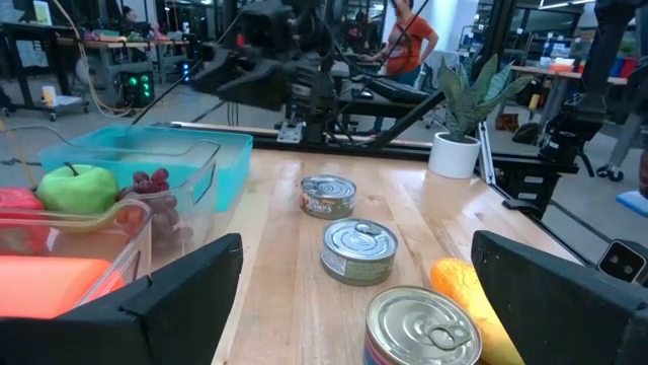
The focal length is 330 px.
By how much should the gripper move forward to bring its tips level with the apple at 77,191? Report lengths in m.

0.236

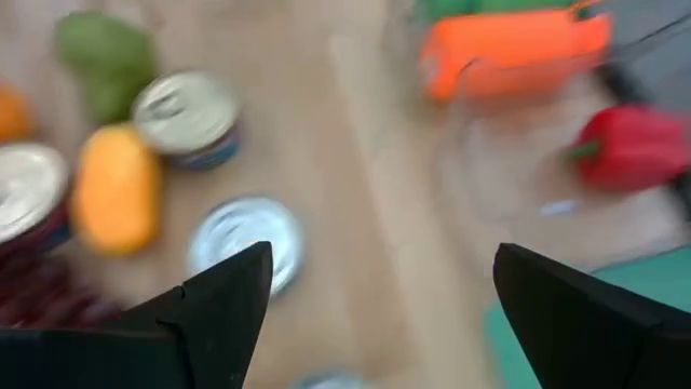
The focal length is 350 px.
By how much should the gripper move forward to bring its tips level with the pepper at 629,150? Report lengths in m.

0.198

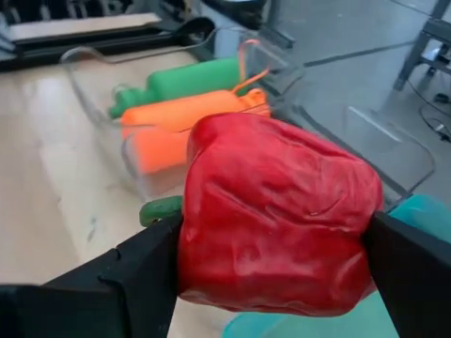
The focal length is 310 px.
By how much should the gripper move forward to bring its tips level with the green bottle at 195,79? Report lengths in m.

0.323

